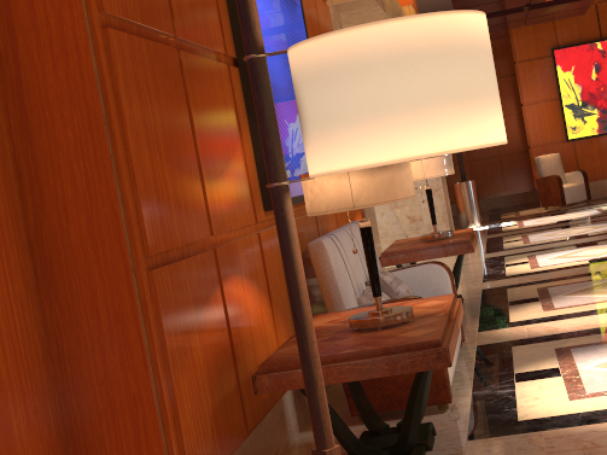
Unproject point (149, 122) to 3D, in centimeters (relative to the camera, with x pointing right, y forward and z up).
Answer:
(-53, 371, 36)

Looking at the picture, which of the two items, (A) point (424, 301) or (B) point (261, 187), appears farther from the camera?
(B) point (261, 187)

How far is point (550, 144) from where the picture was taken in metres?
19.8

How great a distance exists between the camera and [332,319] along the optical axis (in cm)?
485

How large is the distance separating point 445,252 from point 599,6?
13.0m

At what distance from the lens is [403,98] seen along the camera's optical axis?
4.74 feet

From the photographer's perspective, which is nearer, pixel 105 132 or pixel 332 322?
pixel 105 132

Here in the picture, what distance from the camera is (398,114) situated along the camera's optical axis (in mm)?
1447

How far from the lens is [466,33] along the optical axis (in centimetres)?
148

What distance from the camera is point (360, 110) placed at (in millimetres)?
1461

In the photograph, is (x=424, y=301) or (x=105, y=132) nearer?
(x=105, y=132)

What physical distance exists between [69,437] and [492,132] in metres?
2.40

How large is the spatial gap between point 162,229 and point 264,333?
1306mm

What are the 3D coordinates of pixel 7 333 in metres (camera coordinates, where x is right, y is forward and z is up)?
(-0.89, 3.25, -0.32)

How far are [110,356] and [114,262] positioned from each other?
1.00 feet

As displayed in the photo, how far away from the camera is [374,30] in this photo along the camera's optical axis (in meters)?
1.44

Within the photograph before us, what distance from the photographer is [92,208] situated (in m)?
3.44

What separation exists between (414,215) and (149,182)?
12.2m

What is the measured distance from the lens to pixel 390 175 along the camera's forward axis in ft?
13.6

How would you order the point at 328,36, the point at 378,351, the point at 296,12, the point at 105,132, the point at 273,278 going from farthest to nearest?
the point at 296,12, the point at 273,278, the point at 378,351, the point at 105,132, the point at 328,36

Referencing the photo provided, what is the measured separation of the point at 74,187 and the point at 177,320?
22.9 inches

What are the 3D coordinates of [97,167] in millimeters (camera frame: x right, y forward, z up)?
(-657, 3424, 193)

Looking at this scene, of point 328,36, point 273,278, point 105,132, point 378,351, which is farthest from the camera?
point 273,278
